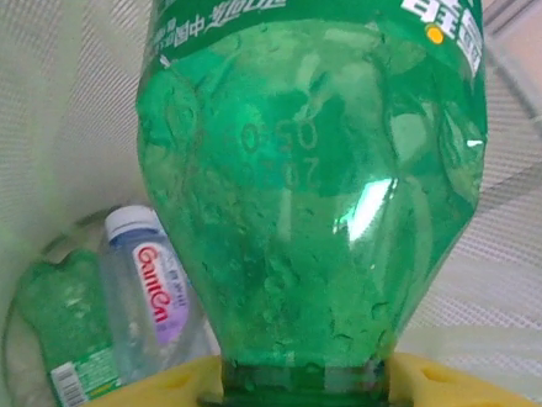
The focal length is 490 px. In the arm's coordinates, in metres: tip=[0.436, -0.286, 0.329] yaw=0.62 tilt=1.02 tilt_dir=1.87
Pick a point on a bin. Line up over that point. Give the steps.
Bin: pixel (12, 94)
Where the gripper would land: (304, 384)
Error right in the picture ~ -0.078 m
Error up in the picture ~ 0.107 m
Picture right, in the arm's axes = (cos(yaw), sin(yaw)) = (cos(0.62), sin(0.62)) = (0.814, 0.581)
Picture up, in the arm's axes = (-sin(yaw), cos(yaw)) = (-0.581, 0.814)
Move = error right * picture right + error up * picture up = -0.078 * (0.814, 0.581) + 0.107 * (-0.581, 0.814) = (-0.126, 0.042) m
Goal = tip + move = (0.436, -0.286) + (-0.126, 0.042) = (0.310, -0.244) m
Distance to move = sqrt((-0.126)**2 + 0.042**2) = 0.133 m
Lined up before moving (within 0.02 m)? 0.133 >= 0.02, so no
